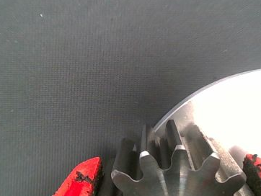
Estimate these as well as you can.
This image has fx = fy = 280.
A string stretched from pixel column 128, row 97 to pixel column 175, row 79 would measure 2.1 centimeters.
The depth of pixel column 58, row 170 is 12.7 centimeters.
Between pixel column 146, row 168 and pixel column 211, row 139, the one that comes first in depth is pixel column 146, row 168.
